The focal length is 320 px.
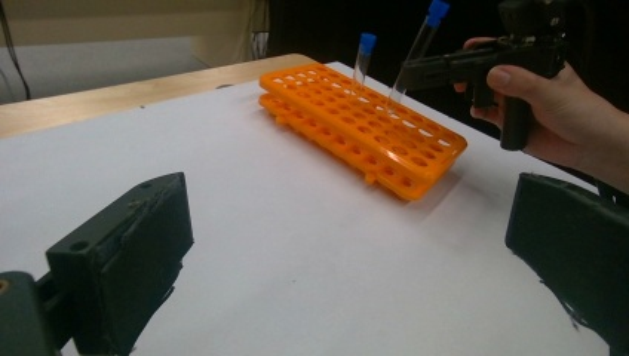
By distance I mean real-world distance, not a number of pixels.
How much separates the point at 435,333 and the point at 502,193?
236 mm

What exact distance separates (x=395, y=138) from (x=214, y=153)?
0.641 ft

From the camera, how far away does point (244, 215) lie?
284 mm

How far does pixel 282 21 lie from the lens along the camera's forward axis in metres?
1.387

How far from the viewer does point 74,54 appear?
1848 millimetres

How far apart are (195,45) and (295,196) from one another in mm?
2151

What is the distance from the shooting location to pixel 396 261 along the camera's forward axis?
27.9 centimetres

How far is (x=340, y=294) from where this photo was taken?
0.243 m

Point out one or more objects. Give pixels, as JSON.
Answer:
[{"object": "gripped tube", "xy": [416, 51]}]

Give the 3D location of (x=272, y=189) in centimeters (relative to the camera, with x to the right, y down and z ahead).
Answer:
(-4.1, 1.1, 31.9)

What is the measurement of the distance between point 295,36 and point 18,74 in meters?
1.074

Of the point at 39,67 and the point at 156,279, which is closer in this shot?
the point at 156,279

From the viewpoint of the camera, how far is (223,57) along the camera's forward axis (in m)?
1.926

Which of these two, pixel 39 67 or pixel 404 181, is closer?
pixel 404 181

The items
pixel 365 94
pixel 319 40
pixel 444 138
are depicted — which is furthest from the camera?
pixel 319 40

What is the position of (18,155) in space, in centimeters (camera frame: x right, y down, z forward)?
(-26.3, -2.1, 28.4)

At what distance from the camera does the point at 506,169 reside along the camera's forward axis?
44.5 cm

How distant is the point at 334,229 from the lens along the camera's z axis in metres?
0.294
